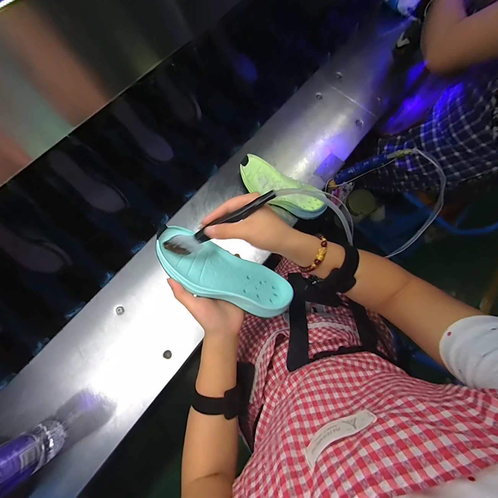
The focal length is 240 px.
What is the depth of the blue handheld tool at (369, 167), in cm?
53.9
